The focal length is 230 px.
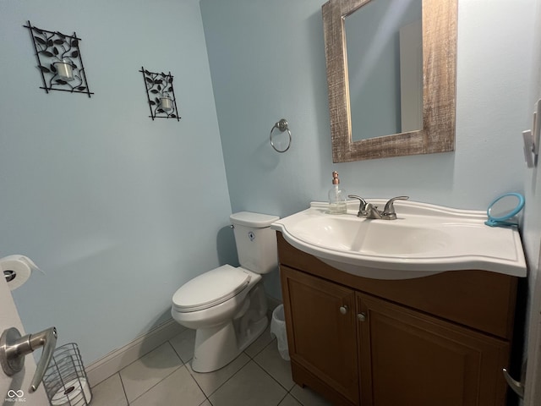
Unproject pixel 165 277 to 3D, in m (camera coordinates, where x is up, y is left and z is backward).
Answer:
(-0.52, 0.73, -1.58)

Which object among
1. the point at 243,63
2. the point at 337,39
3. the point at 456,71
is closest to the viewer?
the point at 456,71

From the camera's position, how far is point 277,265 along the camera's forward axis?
1499 mm

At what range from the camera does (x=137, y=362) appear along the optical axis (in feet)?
4.75

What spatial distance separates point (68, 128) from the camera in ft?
3.88

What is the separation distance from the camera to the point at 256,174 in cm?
159

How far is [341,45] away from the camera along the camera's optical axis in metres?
1.00

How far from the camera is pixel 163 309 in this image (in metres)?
1.58

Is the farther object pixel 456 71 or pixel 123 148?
pixel 123 148

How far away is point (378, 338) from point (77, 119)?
1.69 meters

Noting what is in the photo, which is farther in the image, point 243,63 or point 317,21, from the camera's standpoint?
point 243,63

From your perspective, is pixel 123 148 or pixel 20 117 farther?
pixel 123 148

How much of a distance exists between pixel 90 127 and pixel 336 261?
4.68ft

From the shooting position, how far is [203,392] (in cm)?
120

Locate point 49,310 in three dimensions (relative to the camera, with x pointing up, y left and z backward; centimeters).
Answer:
(-55, 114, -118)

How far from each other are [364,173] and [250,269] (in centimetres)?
94

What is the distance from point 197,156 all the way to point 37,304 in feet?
3.89

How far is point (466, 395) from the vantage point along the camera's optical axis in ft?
1.99

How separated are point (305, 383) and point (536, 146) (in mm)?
1217

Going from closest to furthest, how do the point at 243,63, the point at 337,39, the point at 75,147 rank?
the point at 337,39 → the point at 75,147 → the point at 243,63

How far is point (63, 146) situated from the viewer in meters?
1.17

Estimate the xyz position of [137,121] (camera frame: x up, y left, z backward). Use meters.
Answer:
(0.50, 0.82, -1.40)

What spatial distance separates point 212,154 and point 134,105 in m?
0.57
